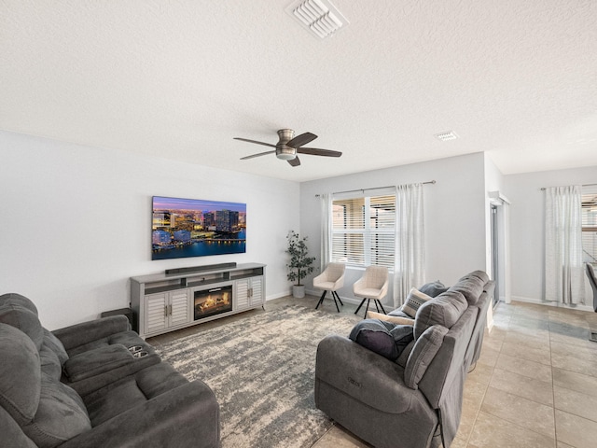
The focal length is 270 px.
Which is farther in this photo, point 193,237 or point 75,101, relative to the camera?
point 193,237

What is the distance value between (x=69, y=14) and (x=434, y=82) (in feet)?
7.48

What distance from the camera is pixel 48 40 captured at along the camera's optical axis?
1551 millimetres

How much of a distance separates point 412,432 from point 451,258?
303cm

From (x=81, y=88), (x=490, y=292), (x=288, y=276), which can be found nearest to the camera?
(x=81, y=88)

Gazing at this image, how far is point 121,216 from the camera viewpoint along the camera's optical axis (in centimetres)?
370

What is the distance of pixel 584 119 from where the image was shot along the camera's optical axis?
2635mm

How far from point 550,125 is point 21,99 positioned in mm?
5018

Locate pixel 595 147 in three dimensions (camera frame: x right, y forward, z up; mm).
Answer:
(3971, 3559, 1016)

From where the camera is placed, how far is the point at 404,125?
2.80 metres

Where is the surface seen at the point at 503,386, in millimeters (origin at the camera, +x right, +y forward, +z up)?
(1900, 2471, -1511)

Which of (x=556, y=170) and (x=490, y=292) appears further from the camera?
(x=556, y=170)

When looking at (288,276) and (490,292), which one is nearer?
(490,292)

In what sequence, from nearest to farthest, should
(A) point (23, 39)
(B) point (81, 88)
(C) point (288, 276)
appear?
(A) point (23, 39) < (B) point (81, 88) < (C) point (288, 276)

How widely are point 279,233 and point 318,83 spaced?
13.2 feet

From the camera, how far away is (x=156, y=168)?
13.1 feet

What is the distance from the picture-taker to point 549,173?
4984mm

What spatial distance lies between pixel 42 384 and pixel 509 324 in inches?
208

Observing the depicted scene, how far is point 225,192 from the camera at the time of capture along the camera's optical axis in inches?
190

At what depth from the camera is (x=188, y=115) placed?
2.57 m

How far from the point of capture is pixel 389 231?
482 centimetres

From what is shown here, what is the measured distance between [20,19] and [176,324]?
3.40m

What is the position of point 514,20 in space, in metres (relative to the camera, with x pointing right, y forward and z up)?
(1.13, 1.39, 1.07)
